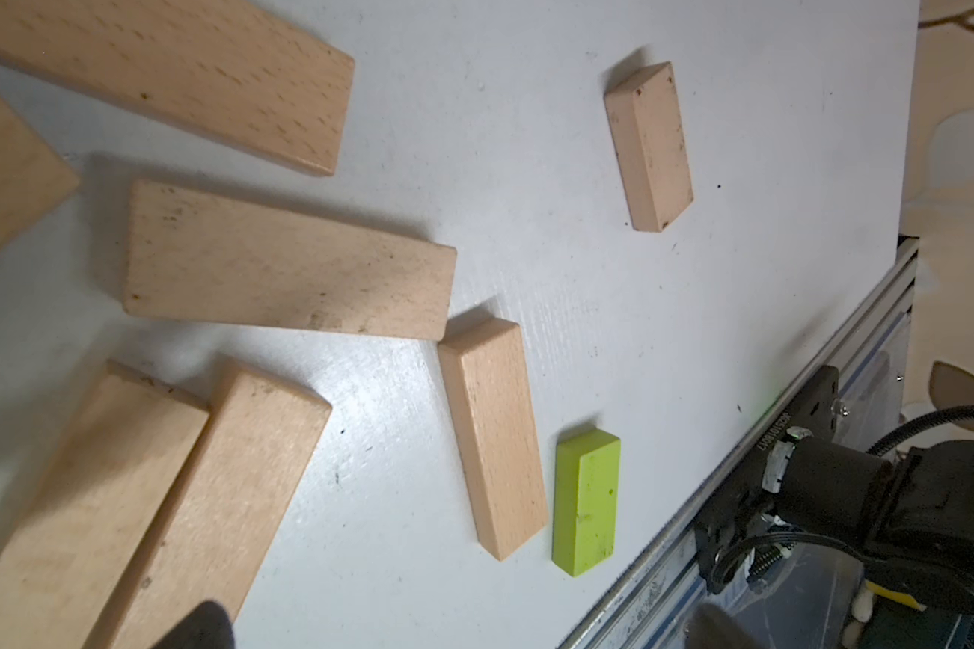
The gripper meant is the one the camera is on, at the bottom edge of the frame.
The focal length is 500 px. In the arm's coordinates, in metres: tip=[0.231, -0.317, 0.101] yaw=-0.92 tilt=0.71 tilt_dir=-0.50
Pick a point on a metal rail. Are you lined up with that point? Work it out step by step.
Metal rail: at (668, 579)
Spot straight below the gripper: (300, 473)
Offset right in the picture: about 0.227 m
Offset up in the picture: about -0.131 m
Picture right, in the arm's axes = (cos(yaw), sin(yaw)) = (cos(-0.92), sin(-0.92)) = (0.606, -0.796)
Picture up, in the arm's axes = (-sin(yaw), cos(yaw)) = (0.796, 0.606)
Move = offset right * picture right + offset up * picture up = 0.227 * (0.606, -0.796) + (-0.131) * (0.796, 0.606) = (0.033, -0.260) m
New position = tip + move = (0.231, -0.317) + (0.033, -0.260) = (0.264, -0.577) m
Length of the move = sqrt(0.033^2 + (-0.260)^2) = 0.262 m
Lined up (within 0.02 m)? 0.262 >= 0.02, so no
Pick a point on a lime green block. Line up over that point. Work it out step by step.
Lime green block: at (586, 500)
Spot straight below the gripper: (300, 473)
Offset right in the picture: about 0.124 m
Offset up in the picture: about -0.042 m
Picture right, in the arm's axes = (cos(yaw), sin(yaw)) = (cos(-0.92), sin(-0.92)) = (0.606, -0.796)
Picture up, in the arm's axes = (-sin(yaw), cos(yaw)) = (0.796, 0.606)
Move = offset right * picture right + offset up * picture up = 0.124 * (0.606, -0.796) + (-0.042) * (0.796, 0.606) = (0.042, -0.124) m
New position = tip + move = (0.231, -0.317) + (0.042, -0.124) = (0.273, -0.441) m
Length of the move = sqrt(0.042^2 + (-0.124)^2) = 0.131 m
Lined up already (within 0.02 m)? 0.131 >= 0.02, so no
